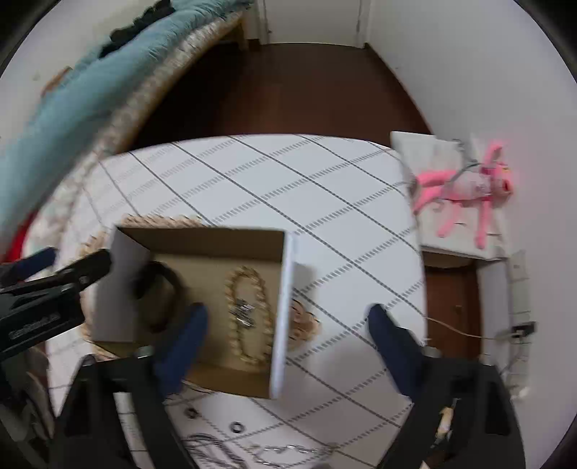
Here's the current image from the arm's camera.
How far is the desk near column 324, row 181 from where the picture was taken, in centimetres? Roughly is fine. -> Roughly 25 cm.
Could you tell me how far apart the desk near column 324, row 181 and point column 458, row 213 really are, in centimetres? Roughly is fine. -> Roughly 53 cm.
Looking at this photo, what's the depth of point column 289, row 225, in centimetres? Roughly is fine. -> Roughly 24 cm.
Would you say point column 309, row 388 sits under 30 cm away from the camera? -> Yes.
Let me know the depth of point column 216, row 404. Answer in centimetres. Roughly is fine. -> Roughly 17 cm.
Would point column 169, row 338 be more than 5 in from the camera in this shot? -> No.
